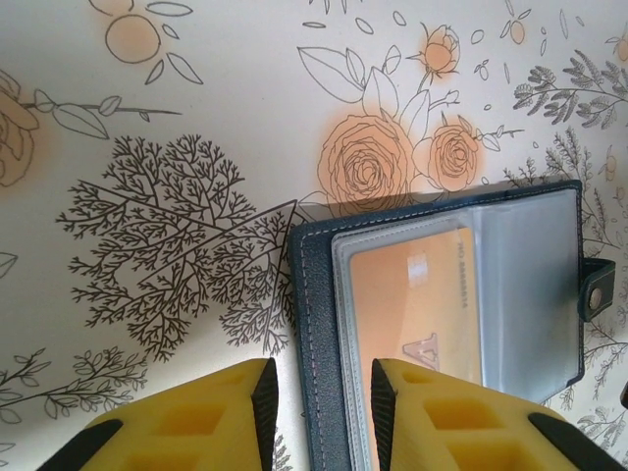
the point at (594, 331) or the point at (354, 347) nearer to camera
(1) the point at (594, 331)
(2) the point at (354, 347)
(2) the point at (354, 347)
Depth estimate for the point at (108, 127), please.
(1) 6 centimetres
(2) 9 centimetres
(2) 9 centimetres
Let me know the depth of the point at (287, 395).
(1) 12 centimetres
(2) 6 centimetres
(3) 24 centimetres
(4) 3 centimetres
(1) 12 centimetres
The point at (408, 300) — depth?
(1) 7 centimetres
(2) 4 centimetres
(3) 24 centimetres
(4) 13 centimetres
(4) 13 centimetres
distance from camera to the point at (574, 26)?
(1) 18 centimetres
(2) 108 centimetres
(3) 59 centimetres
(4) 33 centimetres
(1) 18 centimetres
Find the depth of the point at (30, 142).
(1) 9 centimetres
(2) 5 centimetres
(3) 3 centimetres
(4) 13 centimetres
(1) 9 centimetres
